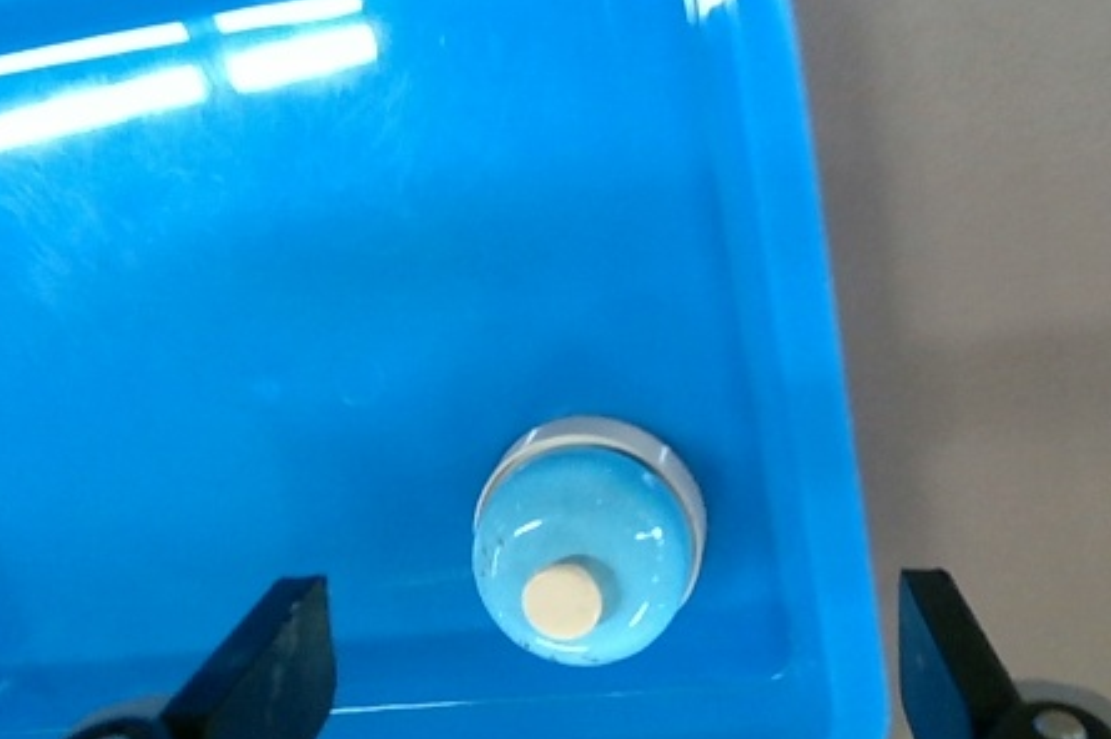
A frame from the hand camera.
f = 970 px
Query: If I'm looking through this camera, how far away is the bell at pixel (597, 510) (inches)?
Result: around 9.6in
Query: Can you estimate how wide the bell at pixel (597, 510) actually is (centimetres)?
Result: around 6.1cm
